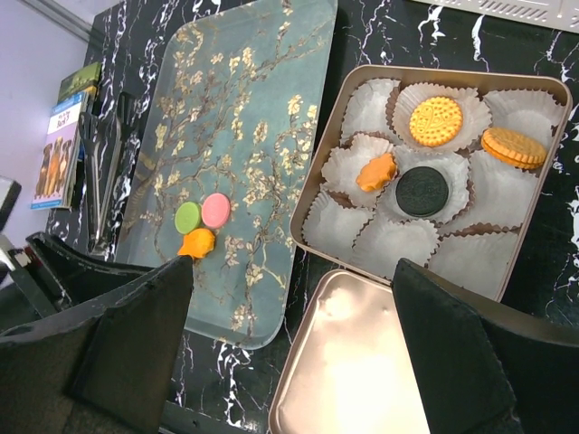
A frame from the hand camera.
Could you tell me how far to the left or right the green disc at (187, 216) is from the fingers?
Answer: left: 13.7 cm
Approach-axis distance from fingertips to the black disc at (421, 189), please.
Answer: 14.8 cm
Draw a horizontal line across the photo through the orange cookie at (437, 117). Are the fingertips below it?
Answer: yes
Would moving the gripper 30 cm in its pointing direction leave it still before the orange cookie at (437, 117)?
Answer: no
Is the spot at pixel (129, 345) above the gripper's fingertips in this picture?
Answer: no
